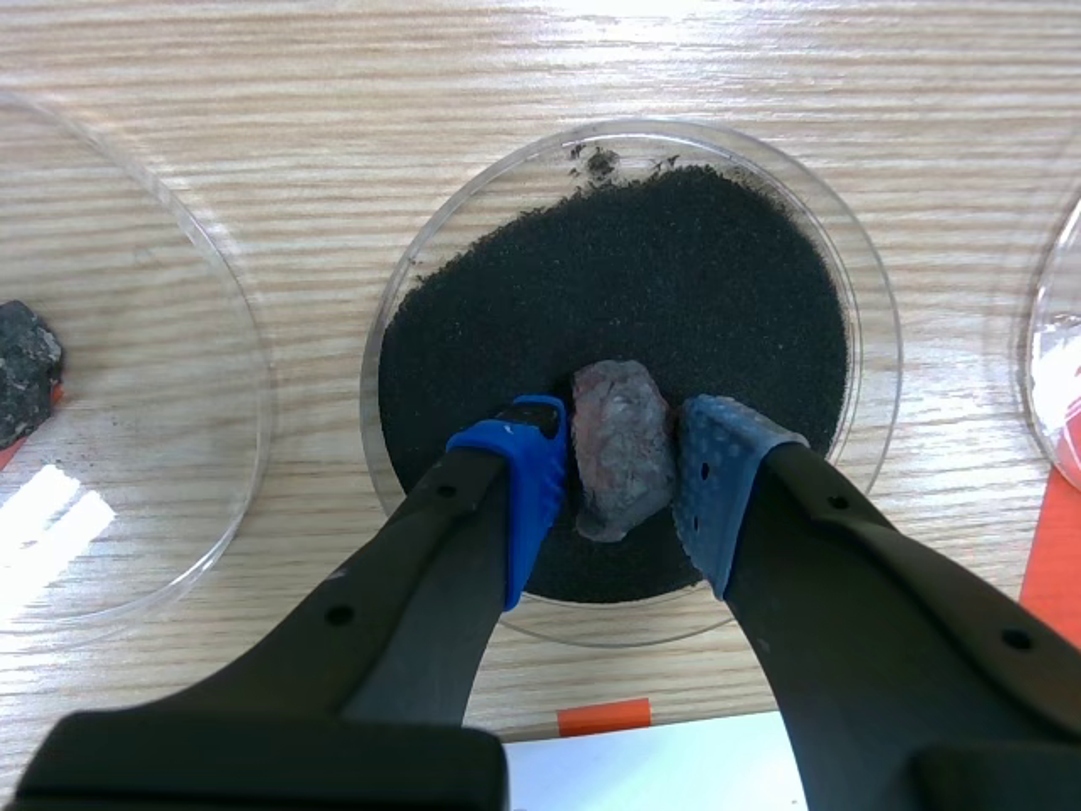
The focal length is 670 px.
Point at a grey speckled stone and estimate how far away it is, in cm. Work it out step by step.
Pixel: (31, 355)
Edge pixels: (31, 311), (31, 431)
Size in the image = 431 − 311 = 120 px
Physical size ≈ 1.9 cm
Depth = focal length × physical size ÷ size in the image = 670 × 1.9 ÷ 120 = 10.6 cm
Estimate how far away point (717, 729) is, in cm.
15.3
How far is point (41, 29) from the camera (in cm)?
9.7
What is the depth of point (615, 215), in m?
0.11
